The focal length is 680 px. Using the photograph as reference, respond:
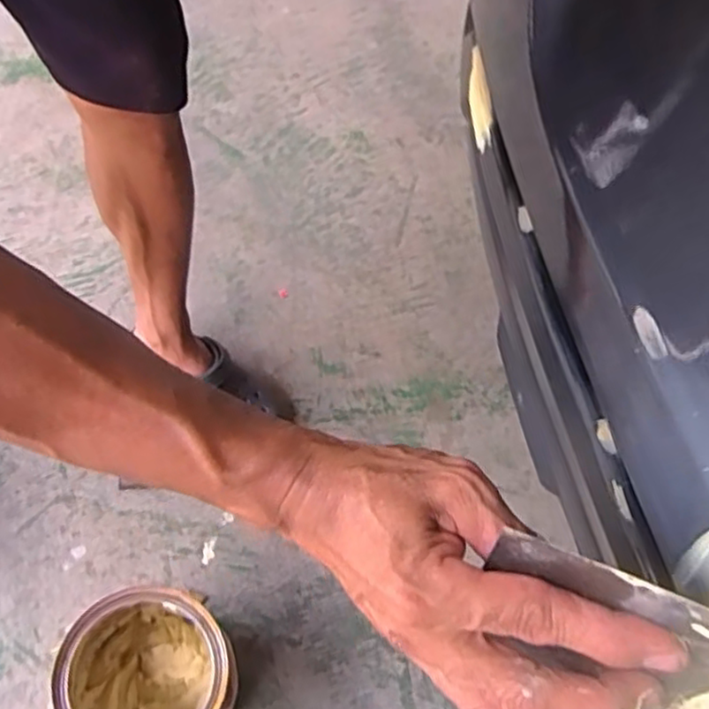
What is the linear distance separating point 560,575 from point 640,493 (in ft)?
0.21

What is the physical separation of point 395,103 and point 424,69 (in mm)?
122

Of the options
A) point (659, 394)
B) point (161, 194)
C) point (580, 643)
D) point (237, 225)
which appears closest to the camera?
point (580, 643)

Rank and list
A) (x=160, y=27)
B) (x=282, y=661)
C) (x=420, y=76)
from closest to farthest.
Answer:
(x=160, y=27) → (x=282, y=661) → (x=420, y=76)

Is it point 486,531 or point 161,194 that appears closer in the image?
point 486,531

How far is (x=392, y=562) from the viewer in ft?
0.87

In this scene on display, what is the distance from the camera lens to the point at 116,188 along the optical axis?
662 mm

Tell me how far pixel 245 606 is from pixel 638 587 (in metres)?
0.65

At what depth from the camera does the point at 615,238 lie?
0.994 ft

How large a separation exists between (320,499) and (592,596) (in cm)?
11.4

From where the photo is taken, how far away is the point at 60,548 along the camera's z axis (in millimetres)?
803

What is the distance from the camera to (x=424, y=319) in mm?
1051

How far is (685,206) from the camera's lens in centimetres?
27.3

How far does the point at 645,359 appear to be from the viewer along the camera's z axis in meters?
0.28

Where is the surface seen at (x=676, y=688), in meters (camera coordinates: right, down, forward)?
(0.122, 0.127, 0.257)

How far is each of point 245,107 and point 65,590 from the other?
0.90 meters

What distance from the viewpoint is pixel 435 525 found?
0.28 m

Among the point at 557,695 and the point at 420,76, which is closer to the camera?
the point at 557,695

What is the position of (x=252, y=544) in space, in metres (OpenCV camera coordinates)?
(-0.129, 0.239, 0.833)

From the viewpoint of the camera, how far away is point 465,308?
3.505 feet

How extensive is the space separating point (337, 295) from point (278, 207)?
20.5 centimetres

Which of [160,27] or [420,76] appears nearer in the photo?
[160,27]

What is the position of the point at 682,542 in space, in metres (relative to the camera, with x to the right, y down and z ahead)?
(0.127, 0.074, 0.268)
